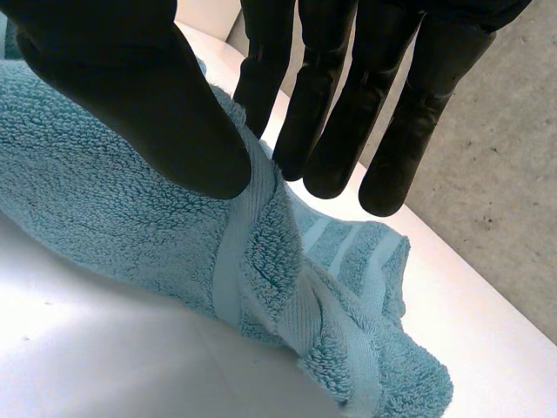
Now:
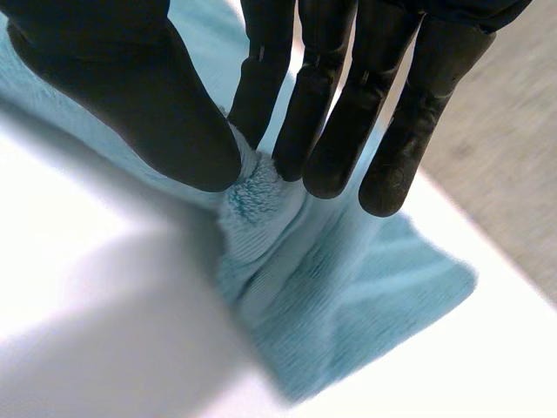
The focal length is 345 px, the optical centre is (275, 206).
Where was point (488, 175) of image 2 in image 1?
[517, 248]
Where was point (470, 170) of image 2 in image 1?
[497, 242]
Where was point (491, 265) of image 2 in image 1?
[531, 347]
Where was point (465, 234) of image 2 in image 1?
[498, 312]
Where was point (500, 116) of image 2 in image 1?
[523, 189]
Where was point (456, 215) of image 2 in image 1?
[486, 290]
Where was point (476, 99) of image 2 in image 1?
[496, 172]
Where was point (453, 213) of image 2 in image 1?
[484, 288]
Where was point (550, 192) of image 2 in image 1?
out of view
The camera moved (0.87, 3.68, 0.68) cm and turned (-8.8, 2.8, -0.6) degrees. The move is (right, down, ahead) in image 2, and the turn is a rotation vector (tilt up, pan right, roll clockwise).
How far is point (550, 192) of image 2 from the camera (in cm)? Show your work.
In image 1: out of view, so can't triangulate
Estimated depth ~ 52.0 cm
